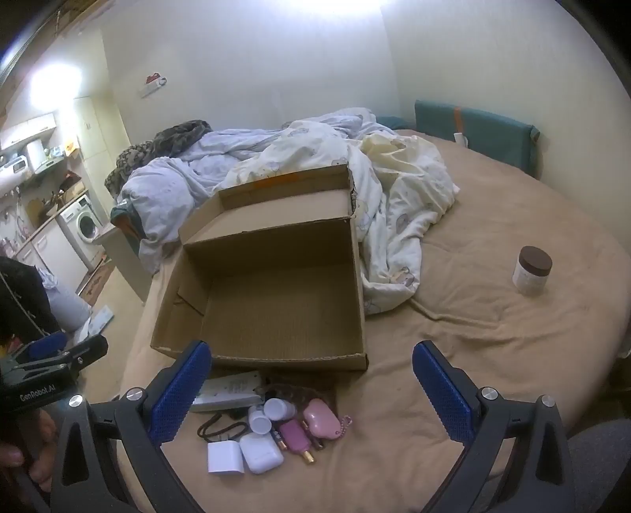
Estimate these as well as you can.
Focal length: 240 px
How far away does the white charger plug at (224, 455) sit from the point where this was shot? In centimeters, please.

~21.1 cm

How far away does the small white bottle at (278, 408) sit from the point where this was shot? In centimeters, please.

~23.9 cm

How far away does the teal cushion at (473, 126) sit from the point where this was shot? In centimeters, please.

~84.7 cm

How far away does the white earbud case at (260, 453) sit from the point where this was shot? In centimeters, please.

~21.5 cm

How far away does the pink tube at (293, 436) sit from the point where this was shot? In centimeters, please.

~23.6 cm

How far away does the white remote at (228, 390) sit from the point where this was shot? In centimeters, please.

~27.5 cm

